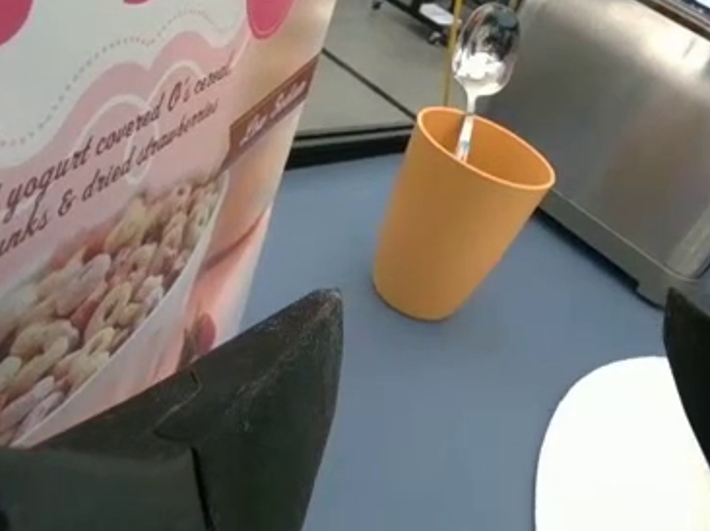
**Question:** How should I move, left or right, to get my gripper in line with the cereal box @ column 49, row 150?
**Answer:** Left, judging by the image.

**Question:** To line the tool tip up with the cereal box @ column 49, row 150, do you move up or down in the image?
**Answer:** I'd say up.

